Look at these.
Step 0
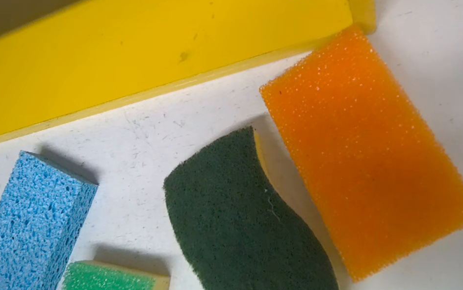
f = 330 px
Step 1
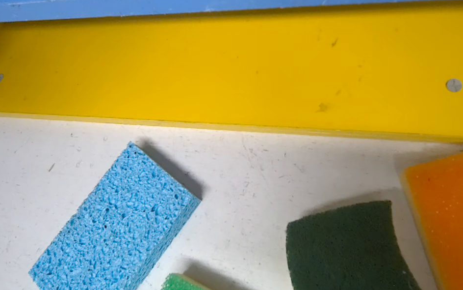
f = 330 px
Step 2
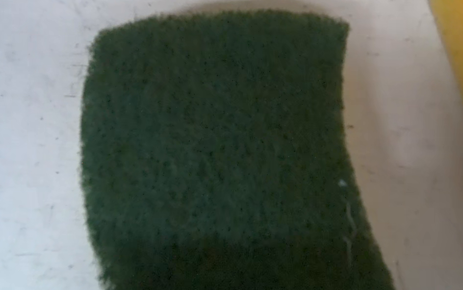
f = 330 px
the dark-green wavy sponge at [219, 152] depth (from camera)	0.079 m
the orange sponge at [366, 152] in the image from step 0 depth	0.166 m
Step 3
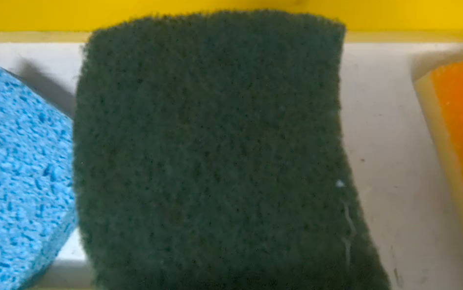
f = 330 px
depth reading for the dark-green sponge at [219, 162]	0.076 m
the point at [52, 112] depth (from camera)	0.169 m
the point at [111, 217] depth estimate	0.078 m
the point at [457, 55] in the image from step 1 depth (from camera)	0.218 m
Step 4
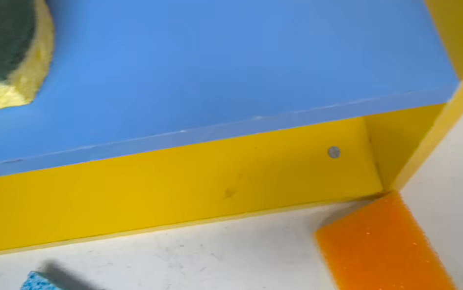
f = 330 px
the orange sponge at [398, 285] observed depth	0.205 m
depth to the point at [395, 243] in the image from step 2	0.093 m
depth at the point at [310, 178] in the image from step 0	0.177 m
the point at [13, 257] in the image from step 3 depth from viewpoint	0.162 m
